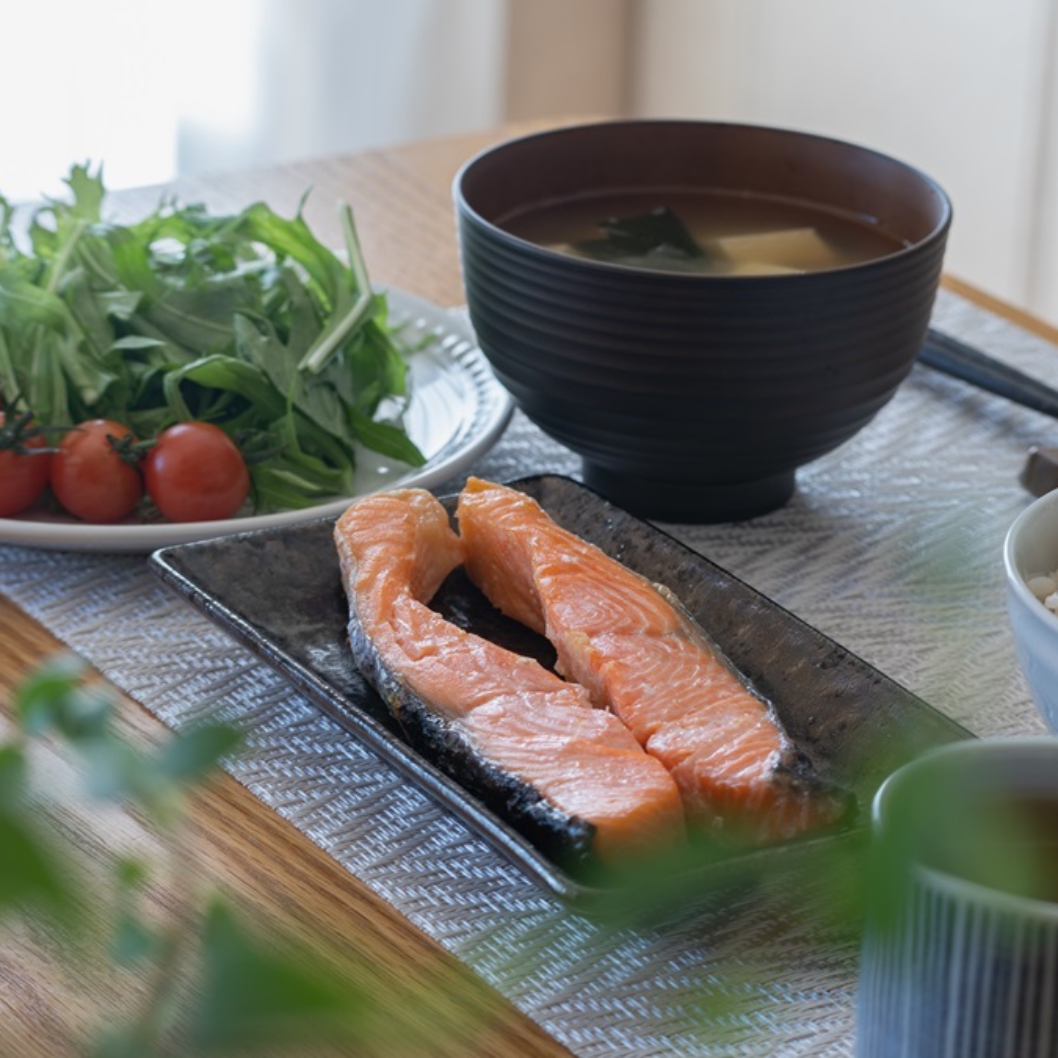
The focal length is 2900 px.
**ok so the chopsticks at 1032,394 and the grilled salmon fillet at 644,671, which one is further away from the camera in this shot**
chopsticks

**What depth does the camera see the salad greens at 144,322 at in cm?**
81.1

**Can you estimate how far the black rectangular plate at 731,610 is from the chopsticks at 1032,394 in cm?**
18.0

**What distance separates the black rectangular plate at 731,610 from the camera in cm?**
69.3

**Does the camera see the spot at pixel 966,386 at a greater distance than the spot at pixel 638,345? Return a boolean.**
True

**Has the white oval plate at 428,420 got more than 59 cm of space between it and the camera? Return a boolean.**
True

**distance the white oval plate at 428,420 and the grilled salmon fillet at 644,671
Measure in cm.**
20.1

**Relative to the camera, is the spot at pixel 115,829 nearer than the spot at pixel 71,481? Return a boolean.**
True

